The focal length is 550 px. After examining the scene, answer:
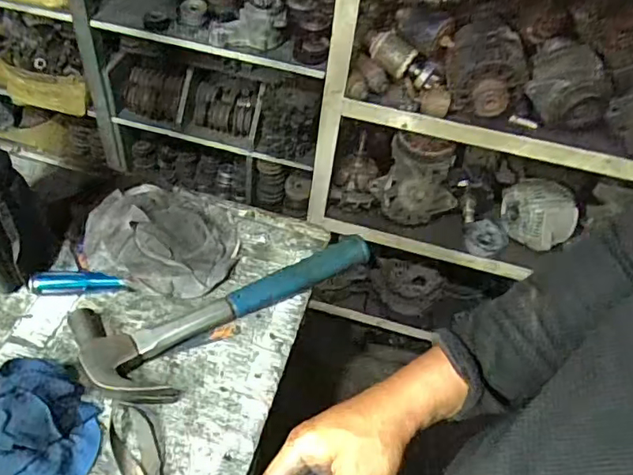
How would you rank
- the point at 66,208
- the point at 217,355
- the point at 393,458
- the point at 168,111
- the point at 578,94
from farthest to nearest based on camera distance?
the point at 168,111 > the point at 578,94 > the point at 66,208 > the point at 217,355 > the point at 393,458

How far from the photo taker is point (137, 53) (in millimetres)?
1357

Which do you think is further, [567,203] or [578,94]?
[567,203]

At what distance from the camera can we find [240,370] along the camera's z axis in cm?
54.3

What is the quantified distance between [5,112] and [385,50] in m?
1.190

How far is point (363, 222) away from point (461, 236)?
0.743ft

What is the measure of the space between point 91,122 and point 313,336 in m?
0.894

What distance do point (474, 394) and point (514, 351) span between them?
0.149 feet

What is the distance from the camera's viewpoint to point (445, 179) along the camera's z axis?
50.26 inches

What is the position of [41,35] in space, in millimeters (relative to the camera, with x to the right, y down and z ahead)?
(-733, -539, 1418)

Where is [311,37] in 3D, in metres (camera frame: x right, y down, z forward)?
(-0.013, -0.453, 1.260)

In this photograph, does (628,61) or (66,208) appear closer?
(66,208)

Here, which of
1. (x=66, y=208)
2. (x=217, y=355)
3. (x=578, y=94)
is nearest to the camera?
(x=217, y=355)

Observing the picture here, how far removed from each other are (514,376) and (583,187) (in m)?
1.006

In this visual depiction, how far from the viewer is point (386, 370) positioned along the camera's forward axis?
154.7cm

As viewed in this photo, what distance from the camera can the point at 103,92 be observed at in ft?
4.750

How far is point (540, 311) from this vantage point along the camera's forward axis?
1.448ft

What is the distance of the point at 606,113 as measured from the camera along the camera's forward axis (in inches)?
40.38

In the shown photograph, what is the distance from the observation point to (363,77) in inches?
40.74

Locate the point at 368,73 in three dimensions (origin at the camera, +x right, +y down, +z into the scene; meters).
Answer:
(0.095, -0.304, 1.042)

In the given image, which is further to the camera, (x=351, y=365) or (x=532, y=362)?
(x=351, y=365)

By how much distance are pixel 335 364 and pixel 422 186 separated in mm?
564

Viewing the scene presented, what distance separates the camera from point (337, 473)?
1.326 ft
